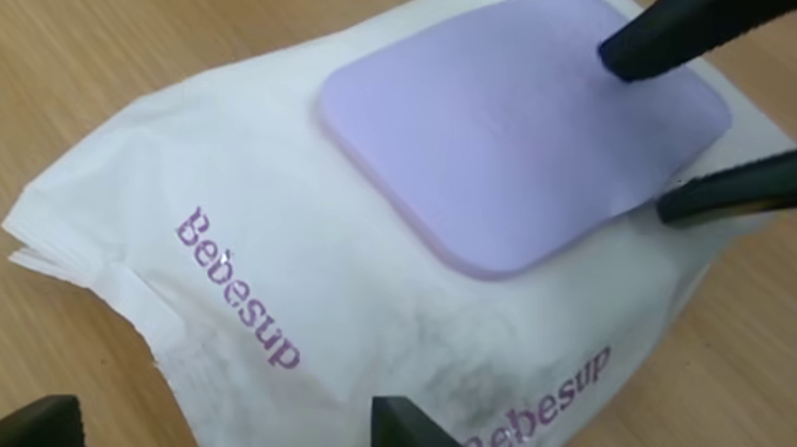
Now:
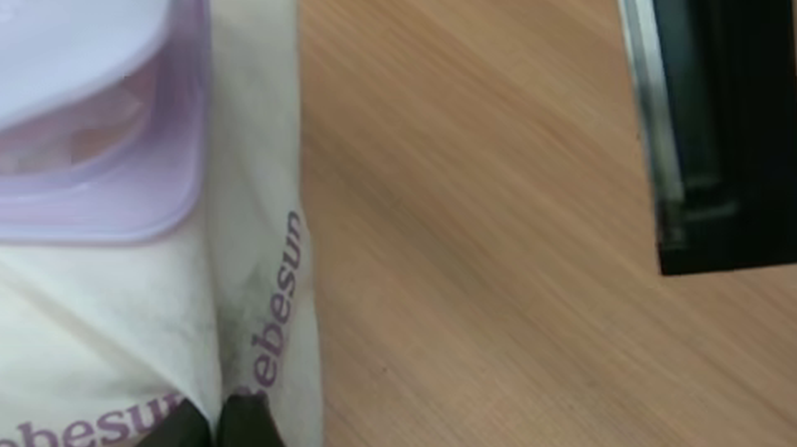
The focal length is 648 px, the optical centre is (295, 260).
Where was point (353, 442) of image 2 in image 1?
hidden
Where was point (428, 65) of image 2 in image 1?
hidden
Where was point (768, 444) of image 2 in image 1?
out of view
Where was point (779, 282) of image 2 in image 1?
out of view
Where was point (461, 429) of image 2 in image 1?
hidden
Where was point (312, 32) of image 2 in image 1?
out of view
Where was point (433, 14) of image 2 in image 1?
out of view
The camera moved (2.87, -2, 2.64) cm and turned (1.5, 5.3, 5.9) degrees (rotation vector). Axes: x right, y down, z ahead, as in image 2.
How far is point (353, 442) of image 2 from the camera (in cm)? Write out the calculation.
Same point in image 1: hidden, so can't triangulate
Depth ~ 18.5 cm
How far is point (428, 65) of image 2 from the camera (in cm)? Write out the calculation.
Same point in image 1: hidden, so can't triangulate
Depth ~ 29.7 cm
